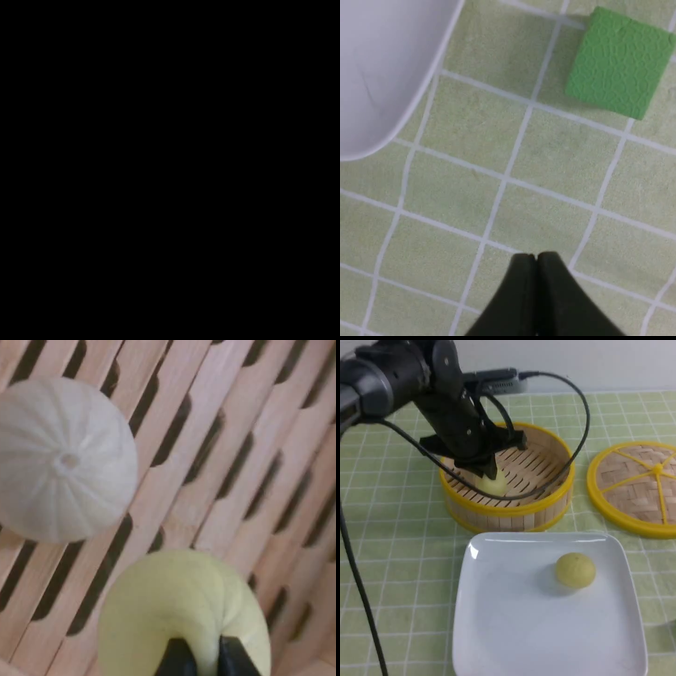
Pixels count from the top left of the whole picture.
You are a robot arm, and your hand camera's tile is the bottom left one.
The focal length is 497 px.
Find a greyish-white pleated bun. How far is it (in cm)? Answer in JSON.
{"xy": [54, 458], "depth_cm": 14.6}
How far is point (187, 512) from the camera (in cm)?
19.5
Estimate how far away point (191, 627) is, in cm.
11.0
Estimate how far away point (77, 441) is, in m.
0.15
